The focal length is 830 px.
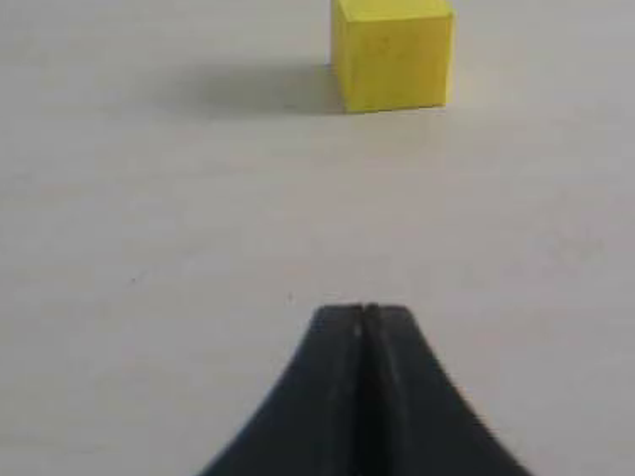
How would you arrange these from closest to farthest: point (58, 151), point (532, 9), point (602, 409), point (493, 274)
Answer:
point (602, 409) → point (493, 274) → point (58, 151) → point (532, 9)

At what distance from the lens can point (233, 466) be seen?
7.9 centimetres

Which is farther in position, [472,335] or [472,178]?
[472,178]

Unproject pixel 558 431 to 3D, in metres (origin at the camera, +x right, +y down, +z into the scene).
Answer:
(0.088, 0.070, 0.309)

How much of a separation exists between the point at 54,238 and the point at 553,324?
0.750 ft

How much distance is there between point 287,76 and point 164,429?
0.250 meters

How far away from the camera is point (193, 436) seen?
12.39 inches

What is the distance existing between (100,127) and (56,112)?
33 millimetres

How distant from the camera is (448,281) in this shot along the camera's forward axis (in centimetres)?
36.7

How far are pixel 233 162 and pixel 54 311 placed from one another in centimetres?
12.1

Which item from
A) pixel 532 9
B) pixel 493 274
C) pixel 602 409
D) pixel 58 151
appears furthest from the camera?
pixel 532 9

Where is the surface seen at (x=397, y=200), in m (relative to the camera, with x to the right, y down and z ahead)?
(0.040, -0.019, 0.410)

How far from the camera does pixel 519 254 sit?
14.86 inches

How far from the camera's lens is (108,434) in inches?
12.48

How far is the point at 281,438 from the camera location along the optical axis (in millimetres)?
84

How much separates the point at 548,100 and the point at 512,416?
223 millimetres

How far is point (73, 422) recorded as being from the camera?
321mm

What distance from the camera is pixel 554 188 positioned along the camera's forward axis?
0.412 meters

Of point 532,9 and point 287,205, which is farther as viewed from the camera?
point 532,9

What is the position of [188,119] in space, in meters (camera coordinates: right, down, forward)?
(-0.073, -0.067, 0.469)

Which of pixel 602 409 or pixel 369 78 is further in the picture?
pixel 369 78

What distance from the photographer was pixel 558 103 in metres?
0.469

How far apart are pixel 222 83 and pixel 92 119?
0.254ft
